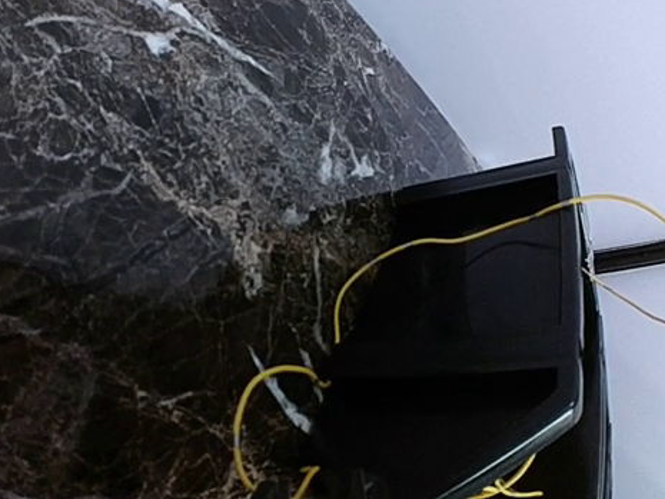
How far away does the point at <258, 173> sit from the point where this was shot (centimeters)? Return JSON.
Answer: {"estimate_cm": 14.1}
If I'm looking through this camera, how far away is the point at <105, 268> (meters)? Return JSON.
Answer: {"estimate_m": 0.094}
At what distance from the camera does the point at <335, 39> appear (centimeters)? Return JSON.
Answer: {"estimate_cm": 19.7}
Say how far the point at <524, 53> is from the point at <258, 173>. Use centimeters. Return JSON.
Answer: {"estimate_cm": 24.4}
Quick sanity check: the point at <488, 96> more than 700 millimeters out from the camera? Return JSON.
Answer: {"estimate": false}
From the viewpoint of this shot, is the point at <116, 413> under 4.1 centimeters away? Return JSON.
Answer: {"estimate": false}
